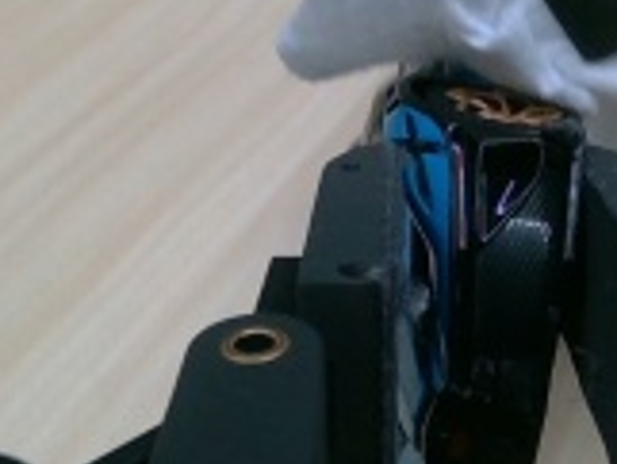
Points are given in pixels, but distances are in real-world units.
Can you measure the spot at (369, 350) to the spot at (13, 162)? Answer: 229 mm
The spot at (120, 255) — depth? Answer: 244 mm
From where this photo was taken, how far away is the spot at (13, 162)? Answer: 277 mm
